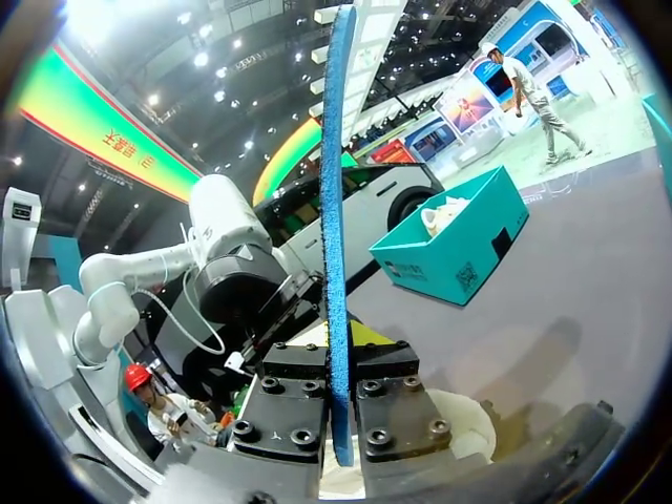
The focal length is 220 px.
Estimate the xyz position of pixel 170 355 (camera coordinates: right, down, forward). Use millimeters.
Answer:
(-2324, 1569, 2123)

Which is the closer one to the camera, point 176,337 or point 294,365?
point 294,365

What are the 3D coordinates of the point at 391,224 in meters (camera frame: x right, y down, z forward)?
(0.653, -0.222, 2.712)

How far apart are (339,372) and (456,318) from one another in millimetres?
341

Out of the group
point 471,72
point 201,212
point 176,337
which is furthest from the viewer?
point 471,72

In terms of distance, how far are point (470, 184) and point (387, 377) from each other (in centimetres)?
58.0

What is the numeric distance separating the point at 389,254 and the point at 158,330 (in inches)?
135.02

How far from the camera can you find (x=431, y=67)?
6.110 metres

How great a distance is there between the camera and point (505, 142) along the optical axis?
4.134m

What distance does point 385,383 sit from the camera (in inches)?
2.75

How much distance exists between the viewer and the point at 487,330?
9.96 inches

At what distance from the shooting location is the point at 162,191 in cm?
444.2

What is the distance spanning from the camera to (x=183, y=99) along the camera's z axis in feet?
11.592

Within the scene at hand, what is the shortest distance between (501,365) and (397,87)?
881.4cm

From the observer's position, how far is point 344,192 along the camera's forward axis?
2702 mm

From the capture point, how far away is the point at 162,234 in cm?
484.0

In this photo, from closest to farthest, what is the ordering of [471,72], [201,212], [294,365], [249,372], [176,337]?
[294,365], [201,212], [249,372], [176,337], [471,72]

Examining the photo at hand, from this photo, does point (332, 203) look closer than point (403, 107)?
Yes

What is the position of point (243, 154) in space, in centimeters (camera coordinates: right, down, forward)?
(-301.2, -274.7, 619.3)

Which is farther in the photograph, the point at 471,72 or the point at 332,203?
the point at 471,72

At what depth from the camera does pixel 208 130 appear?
15.552 ft

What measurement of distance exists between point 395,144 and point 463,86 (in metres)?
3.106

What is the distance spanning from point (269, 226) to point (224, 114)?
14.248ft
